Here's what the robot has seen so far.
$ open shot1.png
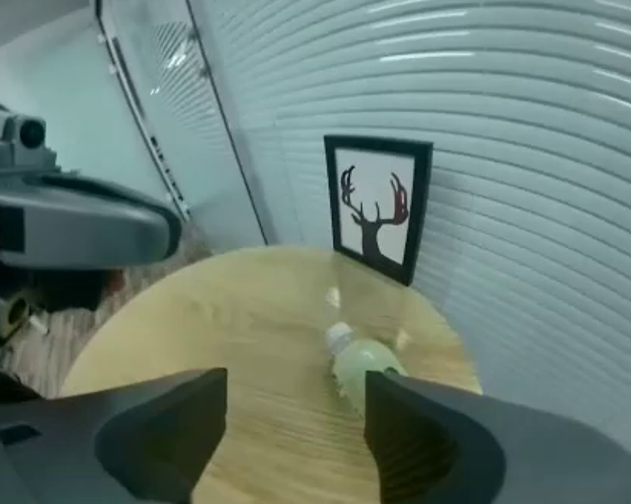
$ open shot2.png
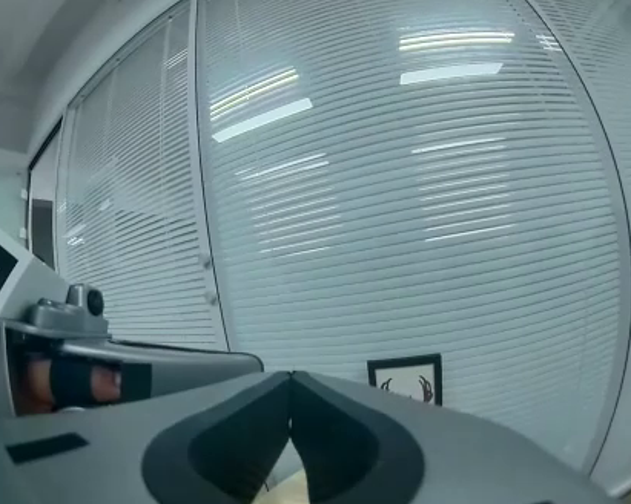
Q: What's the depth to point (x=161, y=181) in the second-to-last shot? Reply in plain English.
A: Point (x=161, y=181) in the second-to-last shot sits about 152.5cm away.
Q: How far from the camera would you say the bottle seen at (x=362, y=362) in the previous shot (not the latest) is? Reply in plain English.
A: The camera is 20.2cm from the bottle seen at (x=362, y=362) in the previous shot (not the latest).
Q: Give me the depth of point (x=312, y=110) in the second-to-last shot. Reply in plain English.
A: 35.7cm from the camera.
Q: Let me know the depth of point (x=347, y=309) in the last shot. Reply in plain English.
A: Approximately 49.6cm.
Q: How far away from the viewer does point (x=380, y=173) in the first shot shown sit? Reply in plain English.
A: Close to 28.7cm.
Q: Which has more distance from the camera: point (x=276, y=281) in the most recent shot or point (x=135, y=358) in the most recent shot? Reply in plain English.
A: Point (x=276, y=281) in the most recent shot is deeper.
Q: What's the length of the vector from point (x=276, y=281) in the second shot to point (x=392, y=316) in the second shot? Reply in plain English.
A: They're about 26.9cm apart.
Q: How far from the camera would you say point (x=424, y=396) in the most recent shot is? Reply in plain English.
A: Approximately 41.2cm.
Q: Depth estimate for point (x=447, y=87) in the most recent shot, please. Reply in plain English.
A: The depth is 44.4cm.
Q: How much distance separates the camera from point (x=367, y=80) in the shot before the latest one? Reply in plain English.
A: 26.3cm.
